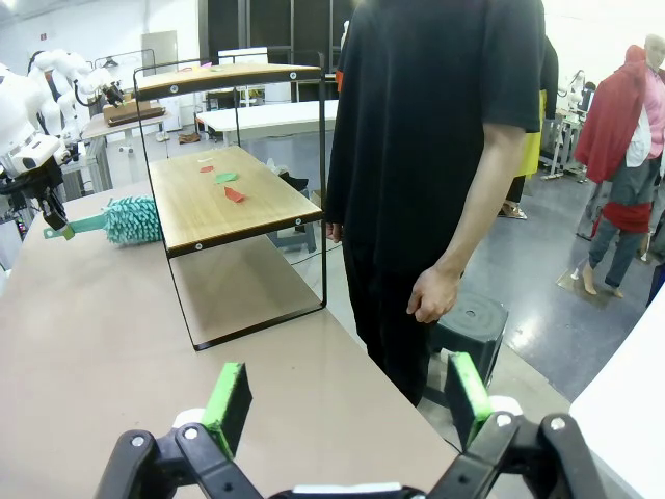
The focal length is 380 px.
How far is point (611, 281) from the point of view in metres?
1.80

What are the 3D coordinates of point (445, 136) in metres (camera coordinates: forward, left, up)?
(0.548, -0.177, 0.193)

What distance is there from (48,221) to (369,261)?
650mm

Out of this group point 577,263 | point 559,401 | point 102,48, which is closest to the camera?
point 559,401

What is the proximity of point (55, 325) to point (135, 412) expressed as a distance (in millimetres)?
267

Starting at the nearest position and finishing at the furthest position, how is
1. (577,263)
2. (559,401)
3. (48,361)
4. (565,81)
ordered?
(48,361) < (559,401) < (577,263) < (565,81)

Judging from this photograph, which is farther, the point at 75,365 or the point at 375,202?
the point at 375,202

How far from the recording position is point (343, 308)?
1887mm

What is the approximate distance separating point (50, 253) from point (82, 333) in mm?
363

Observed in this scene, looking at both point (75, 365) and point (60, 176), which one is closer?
point (75, 365)

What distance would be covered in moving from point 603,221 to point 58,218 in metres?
2.40

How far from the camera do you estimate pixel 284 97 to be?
5162 millimetres

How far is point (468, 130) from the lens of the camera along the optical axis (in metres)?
0.53

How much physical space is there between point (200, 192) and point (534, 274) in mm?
2119

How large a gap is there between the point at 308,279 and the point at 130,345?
169.1cm

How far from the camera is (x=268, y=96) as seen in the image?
16.561ft

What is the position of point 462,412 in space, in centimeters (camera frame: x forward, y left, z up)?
(11.5, -4.4, -5.2)

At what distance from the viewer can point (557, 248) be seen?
7.674 ft

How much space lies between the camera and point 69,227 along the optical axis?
24.11 inches

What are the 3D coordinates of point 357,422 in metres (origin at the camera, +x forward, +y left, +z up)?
(0.398, -0.029, -0.184)

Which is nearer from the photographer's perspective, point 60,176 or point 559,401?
point 60,176

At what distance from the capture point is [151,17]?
5040mm

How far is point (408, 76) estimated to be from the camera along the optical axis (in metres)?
0.53
